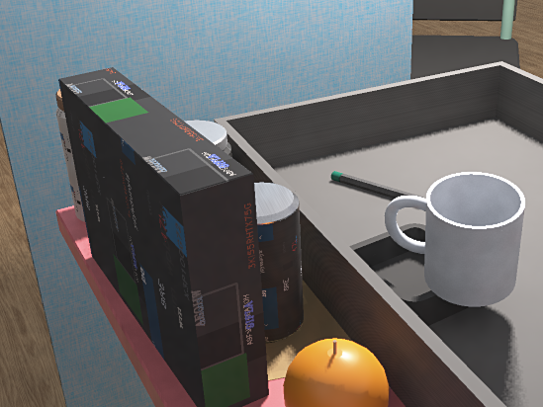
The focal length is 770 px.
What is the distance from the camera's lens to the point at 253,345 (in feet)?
1.852

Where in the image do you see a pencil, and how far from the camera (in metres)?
[369,186], 0.866 metres

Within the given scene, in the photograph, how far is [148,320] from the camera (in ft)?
2.117

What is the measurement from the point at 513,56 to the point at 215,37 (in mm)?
967

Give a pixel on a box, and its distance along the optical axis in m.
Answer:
[172, 236], 0.519 m

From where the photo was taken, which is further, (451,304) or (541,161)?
(541,161)

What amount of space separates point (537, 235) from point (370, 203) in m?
0.175

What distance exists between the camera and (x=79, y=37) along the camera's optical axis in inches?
42.97

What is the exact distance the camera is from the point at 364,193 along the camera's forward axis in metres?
0.869

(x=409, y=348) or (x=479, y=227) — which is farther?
(x=479, y=227)

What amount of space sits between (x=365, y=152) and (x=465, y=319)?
34.7cm

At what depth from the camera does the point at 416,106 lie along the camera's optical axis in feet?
3.229

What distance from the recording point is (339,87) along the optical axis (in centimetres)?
133.5

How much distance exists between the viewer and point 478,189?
2.119ft

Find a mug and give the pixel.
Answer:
(462, 249)

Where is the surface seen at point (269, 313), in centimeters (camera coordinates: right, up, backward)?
(-0.2, -9.0, -63.0)

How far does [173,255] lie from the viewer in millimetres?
529

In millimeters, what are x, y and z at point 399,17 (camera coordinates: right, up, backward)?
(220, 321, -1332)

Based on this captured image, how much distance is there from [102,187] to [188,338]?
0.576 ft
